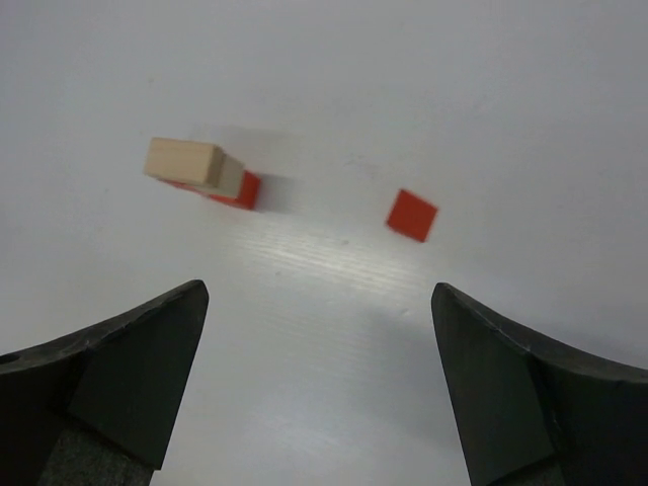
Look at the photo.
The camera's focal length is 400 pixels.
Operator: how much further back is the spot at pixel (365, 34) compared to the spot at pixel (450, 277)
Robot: Approximately 1.9 inches.
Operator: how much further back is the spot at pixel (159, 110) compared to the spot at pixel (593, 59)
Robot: Approximately 4.3 inches.
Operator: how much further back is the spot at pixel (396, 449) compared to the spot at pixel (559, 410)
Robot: Approximately 8.7 inches.
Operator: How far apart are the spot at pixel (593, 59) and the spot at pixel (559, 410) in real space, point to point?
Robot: Approximately 12.3 inches.
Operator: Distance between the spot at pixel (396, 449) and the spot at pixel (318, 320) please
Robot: Approximately 4.3 inches.
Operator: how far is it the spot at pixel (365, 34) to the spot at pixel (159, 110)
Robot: Approximately 8.4 inches.
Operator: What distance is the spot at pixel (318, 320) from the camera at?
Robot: Approximately 12.5 inches.
